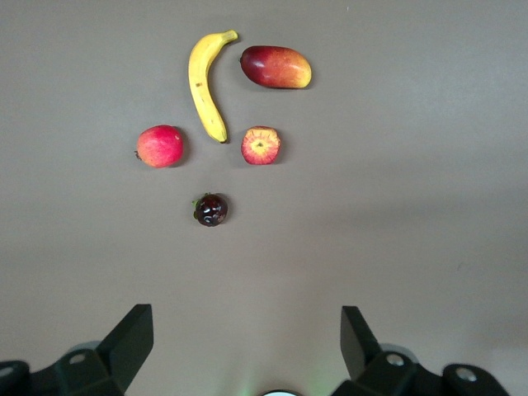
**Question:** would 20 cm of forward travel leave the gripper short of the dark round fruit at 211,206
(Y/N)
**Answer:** Y

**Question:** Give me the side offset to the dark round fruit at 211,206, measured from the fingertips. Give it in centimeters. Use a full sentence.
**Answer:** Seen from the wrist camera, the dark round fruit at 211,206 is offset from the fingertips by 9.1 cm to the left.

